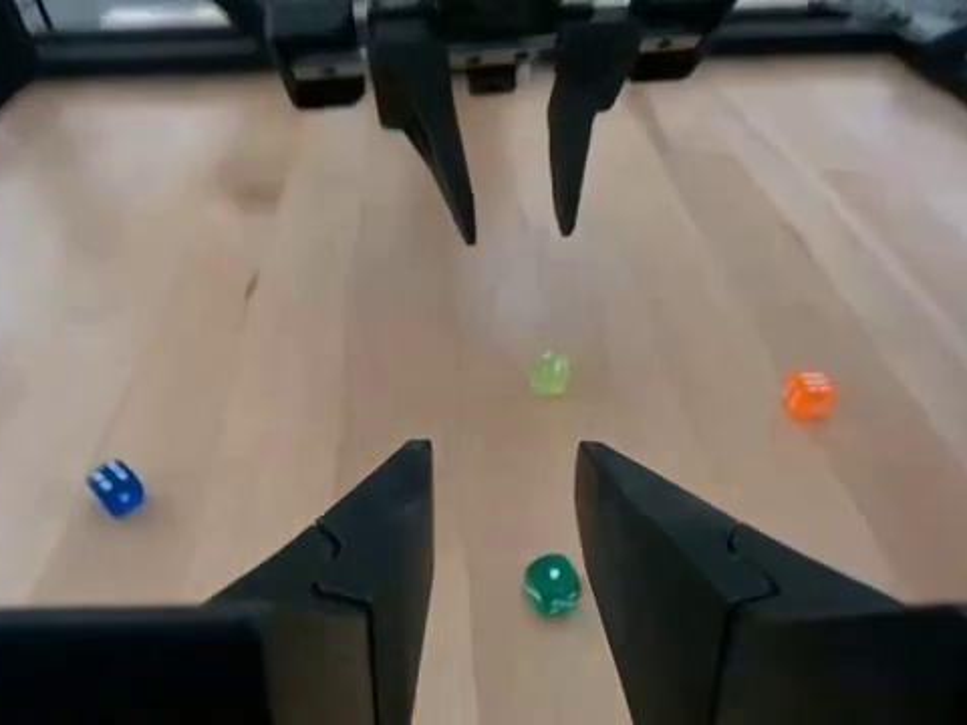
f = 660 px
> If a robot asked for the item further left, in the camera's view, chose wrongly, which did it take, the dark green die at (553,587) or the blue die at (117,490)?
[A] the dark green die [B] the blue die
[A]
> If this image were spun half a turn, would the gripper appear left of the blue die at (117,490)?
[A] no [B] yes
[B]
